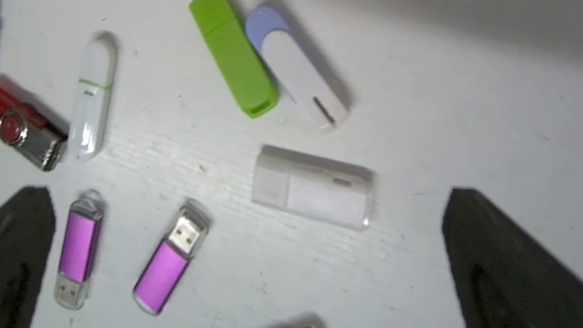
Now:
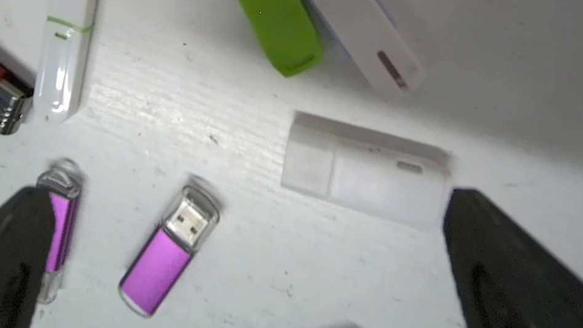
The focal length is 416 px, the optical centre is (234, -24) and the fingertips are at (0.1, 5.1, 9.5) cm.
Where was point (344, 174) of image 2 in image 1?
[296, 190]
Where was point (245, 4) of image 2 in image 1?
[220, 65]
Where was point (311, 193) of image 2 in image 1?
[274, 206]
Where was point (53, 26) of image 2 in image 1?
[83, 86]
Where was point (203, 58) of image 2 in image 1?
[194, 107]
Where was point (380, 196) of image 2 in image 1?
[323, 206]
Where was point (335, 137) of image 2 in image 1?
[289, 162]
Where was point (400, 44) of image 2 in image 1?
[328, 91]
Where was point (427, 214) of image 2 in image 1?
[357, 218]
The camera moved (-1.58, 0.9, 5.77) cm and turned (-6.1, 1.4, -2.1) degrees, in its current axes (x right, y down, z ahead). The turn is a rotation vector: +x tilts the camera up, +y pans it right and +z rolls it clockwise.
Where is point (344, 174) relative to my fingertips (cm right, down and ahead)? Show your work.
Same point in image 1: (296, 190)
Lens distortion: small
Without the rotation = (296, 190) rotated by (6.1, -1.4, 2.1) degrees = (276, 138)
Disparity in x = 276 - 344 = -68 px
Pixels from centre = 276 - 234 = 42 px
Depth = (focal length · move right - pixels from centre · move ahead) / disparity = (416 · (-1.58) - 42 · 5.77) / (-68) = (-657.28 - 242.34) / (-68) = -899.62 / (-68) = 13.2 cm
Right of the camera ≈ 3.5 cm
Down from the camera ≈ 5.9 cm
Offset = (right, down, depth) - fingertips = (3.5, 5.9, 13.2) - (0.1, 5.1, 9.5) = (3.4, 0.8, 3.7) cm
Would the fingertips close on that exact spot? no
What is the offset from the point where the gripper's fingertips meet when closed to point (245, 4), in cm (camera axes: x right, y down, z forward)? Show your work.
Same point in image 1: (220, 65)
Lens distortion: small
Without the rotation = (220, 65) rotated by (6.1, -1.4, 2.1) degrees = (208, 19)
Disparity in x = 208 - 245 = -37 px
Pixels from centre = 208 - 234 = -26 px
Depth = (focal length · move right - pixels from centre · move ahead) / disparity = (416 · (-1.58) - (-26) · 5.77) / (-37) = (-657.28 - (-150.02)) / (-37) = -507.26 / (-37) = 13.7 cm
Right of the camera = (x - centre x) · depth / focal length = (245 - 234) · 13.7 / 416 = 0.4 cm
Down from the camera = (y - centre y) · depth / focal length = (4 - (-24)) · 13.7 / 416 = 0.9 cm
Offset = (right, down, depth) - fingertips = (0.4, 0.9, 13.7) - (0.1, 5.1, 9.5) = (0.3, -4.2, 4.2) cm
Would the fingertips close on that exact spot? no
